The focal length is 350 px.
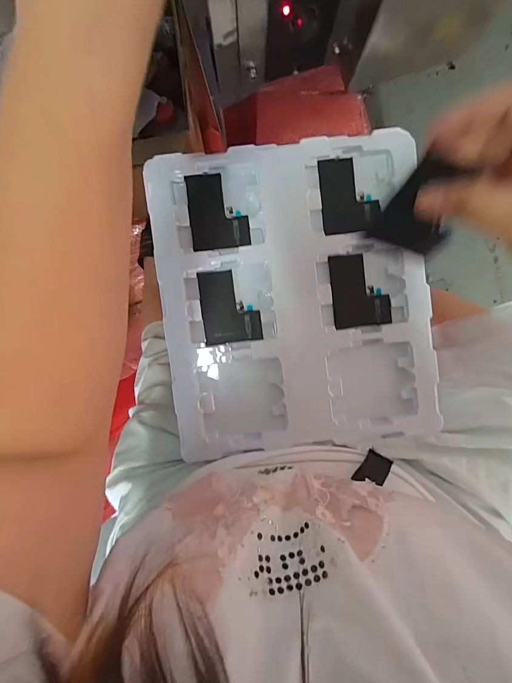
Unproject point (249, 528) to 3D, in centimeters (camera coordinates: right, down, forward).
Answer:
(-0.3, 9.8, 18.4)

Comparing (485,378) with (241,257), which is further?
(485,378)

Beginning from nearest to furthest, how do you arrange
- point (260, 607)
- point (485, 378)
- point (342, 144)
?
point (260, 607), point (342, 144), point (485, 378)

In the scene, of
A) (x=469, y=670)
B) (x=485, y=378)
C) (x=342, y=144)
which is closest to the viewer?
(x=469, y=670)

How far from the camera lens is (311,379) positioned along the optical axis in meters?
0.370

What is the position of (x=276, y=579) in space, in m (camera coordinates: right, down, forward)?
(0.010, 0.120, 0.175)

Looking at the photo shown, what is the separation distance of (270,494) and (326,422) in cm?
17.8

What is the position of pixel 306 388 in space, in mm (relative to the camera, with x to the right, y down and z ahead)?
(54, 50, 370)

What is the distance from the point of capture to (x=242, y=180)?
14.26 inches

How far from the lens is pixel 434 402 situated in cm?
37.1

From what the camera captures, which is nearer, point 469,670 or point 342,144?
point 469,670

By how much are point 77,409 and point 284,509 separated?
0.127 meters

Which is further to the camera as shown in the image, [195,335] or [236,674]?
[195,335]

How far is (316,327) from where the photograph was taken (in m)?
0.367

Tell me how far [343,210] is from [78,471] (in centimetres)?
33.3

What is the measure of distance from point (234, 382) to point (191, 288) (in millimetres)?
110

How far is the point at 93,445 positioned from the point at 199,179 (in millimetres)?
283

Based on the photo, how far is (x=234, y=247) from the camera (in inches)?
14.44

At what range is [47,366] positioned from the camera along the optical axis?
15.8cm

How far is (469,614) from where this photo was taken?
0.478ft

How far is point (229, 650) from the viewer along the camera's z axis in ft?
0.453

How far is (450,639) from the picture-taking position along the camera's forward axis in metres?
0.135

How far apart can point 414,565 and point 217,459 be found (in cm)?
23.5
